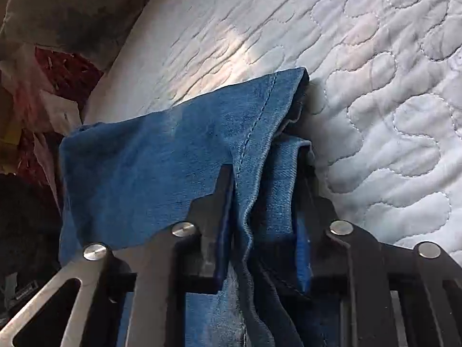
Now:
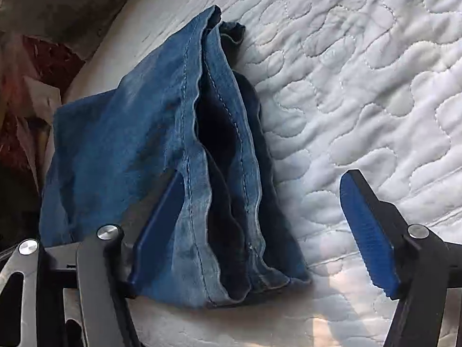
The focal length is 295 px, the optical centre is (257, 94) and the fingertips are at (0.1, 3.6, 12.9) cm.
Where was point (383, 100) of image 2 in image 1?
out of view
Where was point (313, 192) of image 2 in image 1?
[457, 251]
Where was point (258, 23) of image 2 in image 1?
[342, 15]
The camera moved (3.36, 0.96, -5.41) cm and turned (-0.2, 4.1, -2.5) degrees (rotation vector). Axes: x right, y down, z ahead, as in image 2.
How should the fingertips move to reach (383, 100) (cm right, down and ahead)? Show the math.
Same point in image 1: out of view, so can't triangulate
Estimated depth ≈ 11.9 cm
Right of the camera ≈ 5.5 cm
Down from the camera ≈ 0.3 cm
From the fingertips = (right, down, depth) − fingertips = (5.5, 0.3, 11.9) − (0.1, 3.6, 12.9) = (5.4, -3.3, -1.0) cm
Between the fingers? no
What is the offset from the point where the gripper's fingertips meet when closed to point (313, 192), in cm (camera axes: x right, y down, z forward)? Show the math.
Same point in image 1: (457, 251)
Lens distortion: too large to triangulate
Estimated depth ≈ 13.0 cm
Right of the camera ≈ 2.6 cm
Down from the camera ≈ 4.6 cm
From the fingertips = (right, down, depth) − fingertips = (2.6, 4.6, 13.0) − (0.1, 3.6, 12.9) = (2.5, 1.0, 0.1) cm
Between the fingers? maybe
